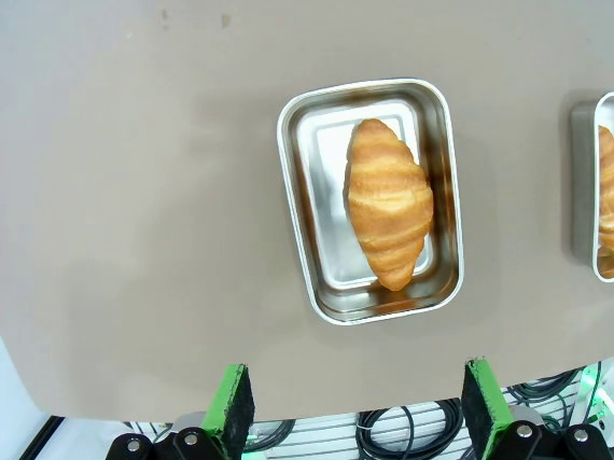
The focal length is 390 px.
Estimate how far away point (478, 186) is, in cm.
34.3
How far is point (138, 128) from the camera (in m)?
0.301
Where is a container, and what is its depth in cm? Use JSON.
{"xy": [317, 123], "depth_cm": 31.4}
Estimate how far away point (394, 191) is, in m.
0.291
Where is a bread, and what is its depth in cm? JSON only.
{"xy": [389, 194], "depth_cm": 29.1}
